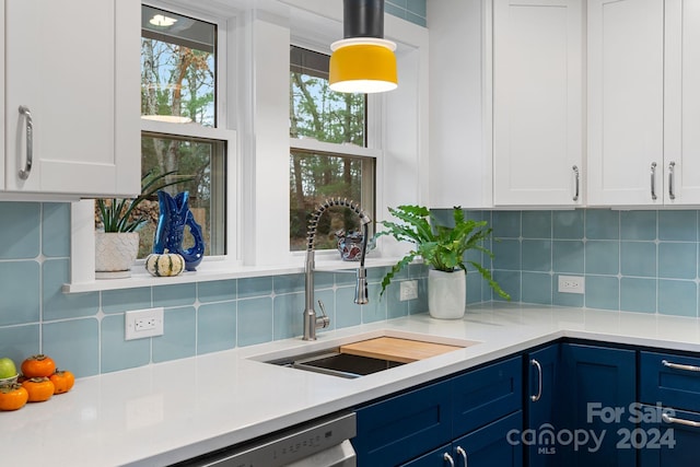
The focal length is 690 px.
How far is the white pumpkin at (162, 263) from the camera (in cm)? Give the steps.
Endpoints: (145, 264), (185, 264)
True span ≈ 12.5 cm
Span in pixels = 185 - 145 = 40 px
Depth = focal length * true span / span in pixels = 690 * 12.5 / 40 = 215.6 cm
